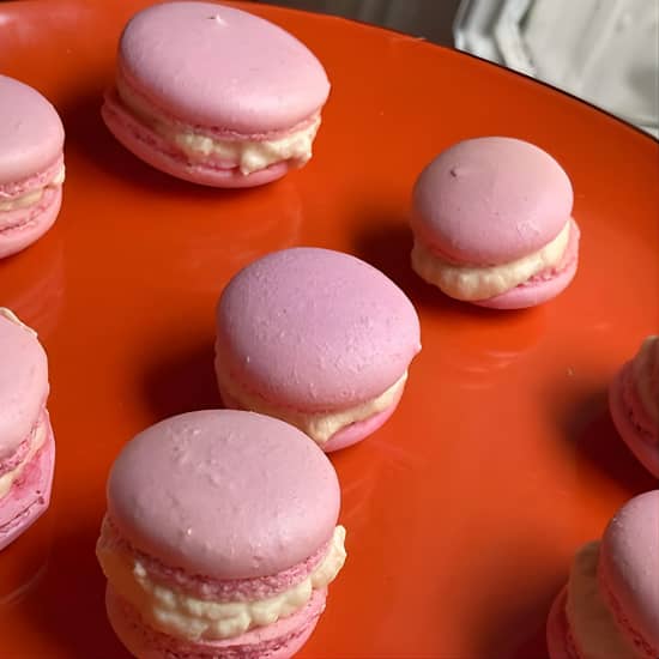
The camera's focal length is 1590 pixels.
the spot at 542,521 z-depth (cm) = 34.3
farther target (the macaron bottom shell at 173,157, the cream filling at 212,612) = macaron bottom shell
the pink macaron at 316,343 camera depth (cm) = 33.0
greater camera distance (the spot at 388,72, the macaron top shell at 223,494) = spot at 388,72
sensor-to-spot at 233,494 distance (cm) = 29.2
